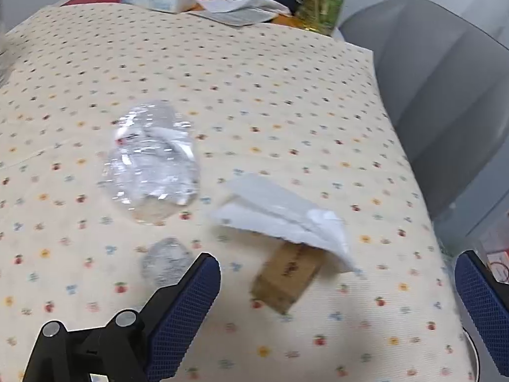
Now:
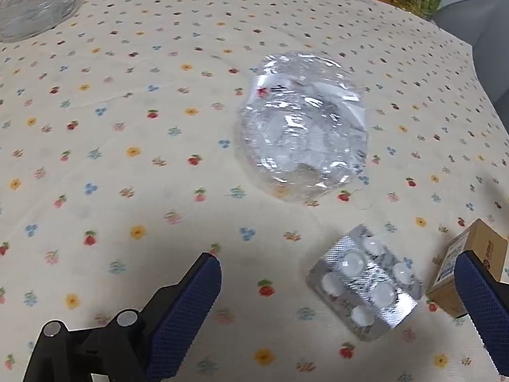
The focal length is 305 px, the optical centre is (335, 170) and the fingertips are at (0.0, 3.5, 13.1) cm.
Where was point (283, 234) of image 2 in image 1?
[135, 248]
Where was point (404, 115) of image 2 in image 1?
[262, 136]
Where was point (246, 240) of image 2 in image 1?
[109, 254]
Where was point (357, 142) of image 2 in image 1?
[189, 171]
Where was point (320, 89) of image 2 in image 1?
[160, 132]
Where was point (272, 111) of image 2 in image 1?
[127, 156]
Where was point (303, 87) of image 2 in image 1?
[149, 132]
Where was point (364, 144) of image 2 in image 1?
[195, 172]
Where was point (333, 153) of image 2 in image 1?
[170, 183]
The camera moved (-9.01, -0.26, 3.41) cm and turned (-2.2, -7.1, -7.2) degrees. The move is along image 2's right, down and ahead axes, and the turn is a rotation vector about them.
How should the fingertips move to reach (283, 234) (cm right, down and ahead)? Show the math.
Match in image 1: (135, 248)
Lens distortion: too large to triangulate
Depth: about 14.8 cm
Right of the camera = (x - centre x) * depth / focal length = (283 - 335) * 14.8 / 305 = -2.5 cm
Down from the camera = (y - centre y) * depth / focal length = (234 - 170) * 14.8 / 305 = 3.1 cm
From the fingertips = (right, down, depth) - fingertips = (-2.5, 3.1, 14.8) - (0.0, 3.5, 13.1) = (-2.5, -0.4, 1.7) cm
Is that point where the fingertips would close? no
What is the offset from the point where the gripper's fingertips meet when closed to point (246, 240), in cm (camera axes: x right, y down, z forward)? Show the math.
Match in image 1: (109, 254)
Lens distortion: too large to triangulate
Depth: about 13.8 cm
Right of the camera: about -4.3 cm
Down from the camera: about 3.3 cm
From the fingertips = (right, down, depth) - fingertips = (-4.3, 3.3, 13.8) - (0.0, 3.5, 13.1) = (-4.3, -0.2, 0.7) cm
Is that point where the fingertips would close? maybe
